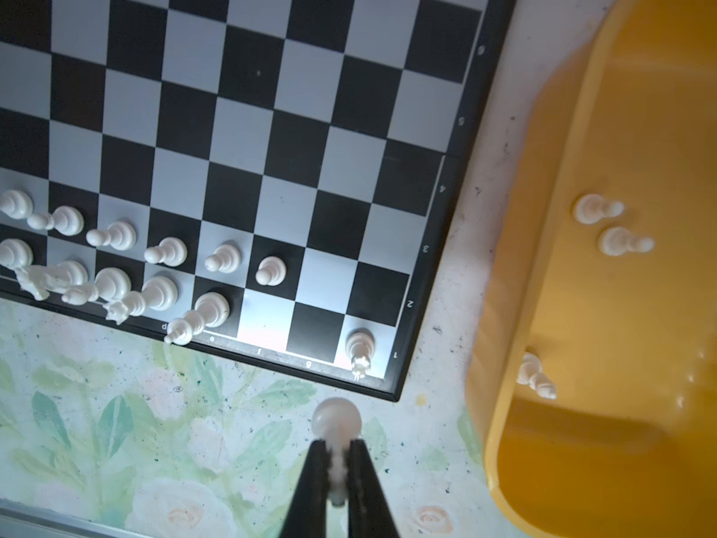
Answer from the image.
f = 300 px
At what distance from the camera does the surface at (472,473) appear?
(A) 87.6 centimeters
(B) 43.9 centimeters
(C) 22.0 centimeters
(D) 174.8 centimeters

C

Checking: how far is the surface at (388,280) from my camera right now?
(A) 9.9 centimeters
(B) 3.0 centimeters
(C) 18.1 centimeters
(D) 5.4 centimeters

C

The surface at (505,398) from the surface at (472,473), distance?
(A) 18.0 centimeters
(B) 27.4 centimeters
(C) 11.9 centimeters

C

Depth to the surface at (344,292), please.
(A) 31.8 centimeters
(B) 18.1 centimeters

B

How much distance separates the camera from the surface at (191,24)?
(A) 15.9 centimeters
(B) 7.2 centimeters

A

